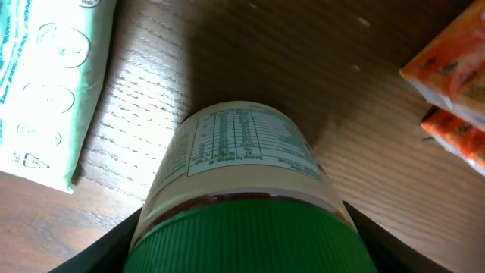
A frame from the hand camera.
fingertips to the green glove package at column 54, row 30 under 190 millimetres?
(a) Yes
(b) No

a

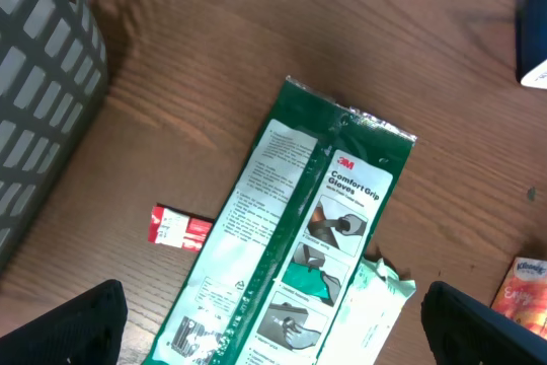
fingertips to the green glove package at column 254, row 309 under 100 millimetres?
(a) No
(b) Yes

a

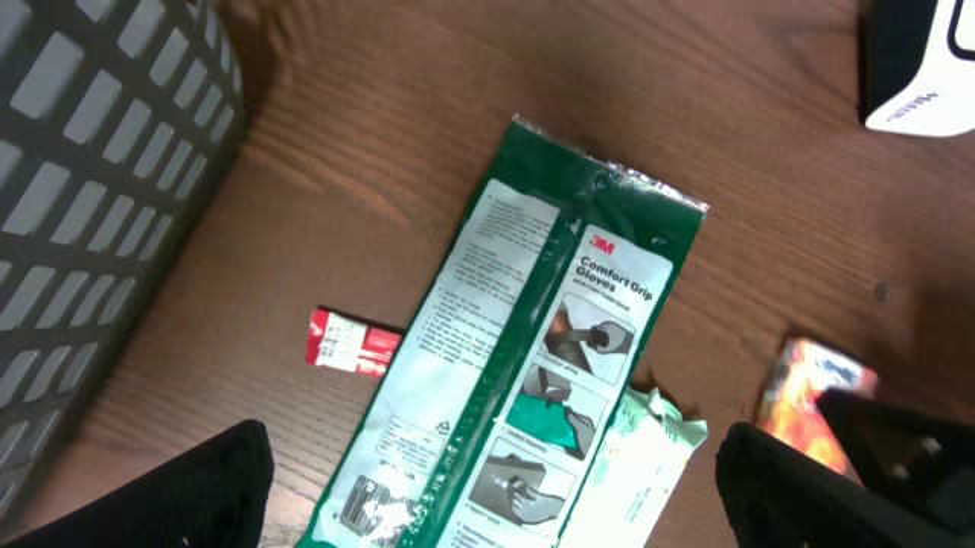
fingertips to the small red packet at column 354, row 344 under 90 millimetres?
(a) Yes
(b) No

b

